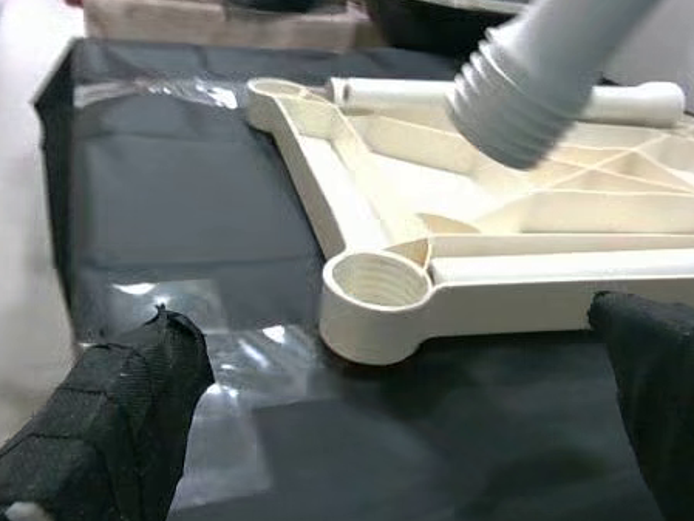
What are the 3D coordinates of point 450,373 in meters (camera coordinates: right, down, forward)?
(0.045, 0.049, 0.270)

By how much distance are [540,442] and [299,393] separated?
0.316 ft

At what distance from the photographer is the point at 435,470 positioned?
0.23 m

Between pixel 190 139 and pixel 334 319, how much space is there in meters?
0.27

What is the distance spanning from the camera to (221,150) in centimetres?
46.5

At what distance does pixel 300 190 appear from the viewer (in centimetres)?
40.6

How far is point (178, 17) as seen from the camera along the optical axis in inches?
41.51

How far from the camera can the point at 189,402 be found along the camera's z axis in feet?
0.30

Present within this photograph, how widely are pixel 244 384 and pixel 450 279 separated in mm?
97

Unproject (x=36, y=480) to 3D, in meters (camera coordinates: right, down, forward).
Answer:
(-0.030, 0.021, 0.061)

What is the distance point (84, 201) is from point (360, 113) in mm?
222

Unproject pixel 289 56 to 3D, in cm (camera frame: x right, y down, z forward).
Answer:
(-7.0, -25.2, 78.3)

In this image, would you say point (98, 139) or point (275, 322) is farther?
point (98, 139)

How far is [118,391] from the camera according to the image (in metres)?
0.07

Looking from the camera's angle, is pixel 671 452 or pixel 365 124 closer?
pixel 671 452

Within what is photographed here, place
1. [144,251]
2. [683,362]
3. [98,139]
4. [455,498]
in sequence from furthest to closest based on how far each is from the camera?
1. [98,139]
2. [144,251]
3. [455,498]
4. [683,362]

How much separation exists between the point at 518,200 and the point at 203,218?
190mm

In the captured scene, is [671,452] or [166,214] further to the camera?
[166,214]

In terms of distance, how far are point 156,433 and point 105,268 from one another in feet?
0.83

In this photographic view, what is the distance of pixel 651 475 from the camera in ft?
0.28

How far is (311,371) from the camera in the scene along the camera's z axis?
0.26 meters

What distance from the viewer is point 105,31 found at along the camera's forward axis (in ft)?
3.37

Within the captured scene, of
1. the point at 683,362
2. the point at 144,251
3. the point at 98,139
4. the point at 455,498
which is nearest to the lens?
the point at 683,362
